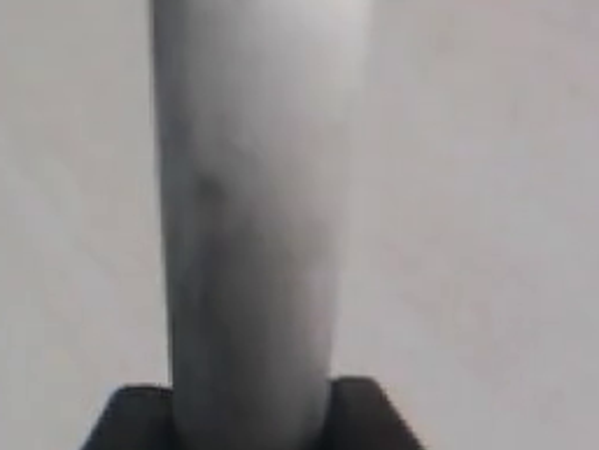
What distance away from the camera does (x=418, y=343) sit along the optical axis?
346mm

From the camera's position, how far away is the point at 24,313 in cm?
36.1

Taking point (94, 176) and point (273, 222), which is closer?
point (273, 222)

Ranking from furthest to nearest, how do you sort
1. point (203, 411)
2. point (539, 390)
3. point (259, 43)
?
1. point (539, 390)
2. point (203, 411)
3. point (259, 43)

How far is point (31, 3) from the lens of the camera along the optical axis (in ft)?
1.199

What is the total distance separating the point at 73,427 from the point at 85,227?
0.203 ft

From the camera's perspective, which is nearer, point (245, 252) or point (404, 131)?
point (245, 252)

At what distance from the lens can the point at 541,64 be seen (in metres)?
0.346

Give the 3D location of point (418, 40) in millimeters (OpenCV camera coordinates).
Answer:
(36, -56, 350)

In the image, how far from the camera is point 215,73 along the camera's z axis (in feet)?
0.234

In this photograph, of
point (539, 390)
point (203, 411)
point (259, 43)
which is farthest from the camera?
point (539, 390)

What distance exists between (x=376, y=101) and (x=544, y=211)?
59mm

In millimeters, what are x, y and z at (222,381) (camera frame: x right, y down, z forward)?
(-6, 13, 97)

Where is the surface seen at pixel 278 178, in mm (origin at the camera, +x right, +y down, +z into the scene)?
(-1, -3, 78)

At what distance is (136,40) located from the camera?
361 mm

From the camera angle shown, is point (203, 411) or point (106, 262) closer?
point (203, 411)

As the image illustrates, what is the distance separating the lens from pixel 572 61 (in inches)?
13.58

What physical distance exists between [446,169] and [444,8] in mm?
49

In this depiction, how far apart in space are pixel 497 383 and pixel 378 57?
0.103 meters

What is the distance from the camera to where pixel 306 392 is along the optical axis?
101 millimetres

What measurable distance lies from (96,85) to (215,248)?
287 mm

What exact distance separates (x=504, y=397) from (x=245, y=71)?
28.5 cm

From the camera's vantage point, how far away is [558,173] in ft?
1.127
